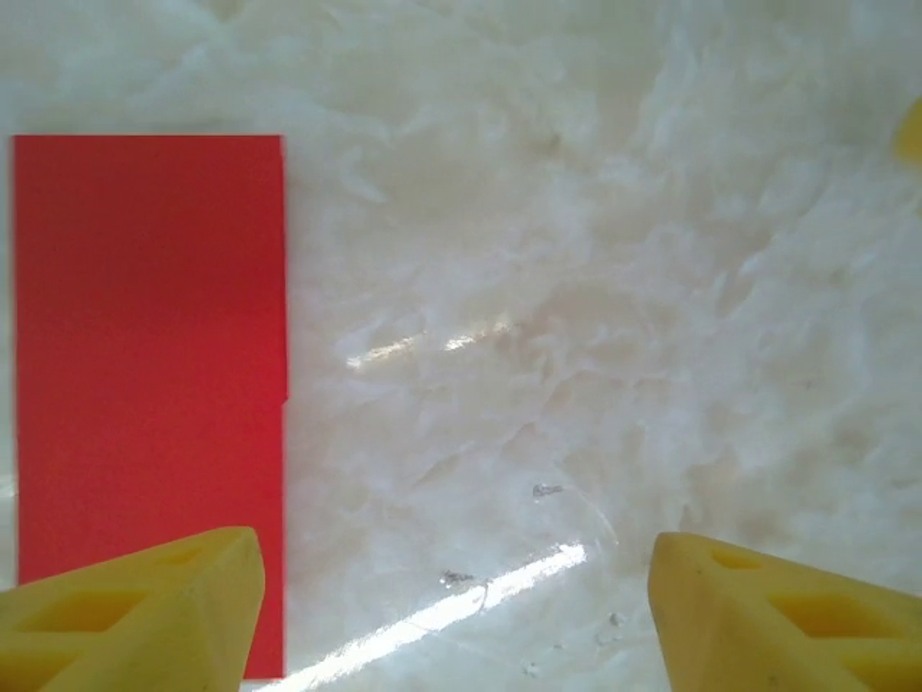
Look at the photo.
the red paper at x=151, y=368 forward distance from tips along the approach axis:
0.12 meters
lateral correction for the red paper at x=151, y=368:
left
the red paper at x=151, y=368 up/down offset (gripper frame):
down: 0.03 meters
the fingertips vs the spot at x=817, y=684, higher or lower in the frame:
higher
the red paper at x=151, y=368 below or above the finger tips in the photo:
above
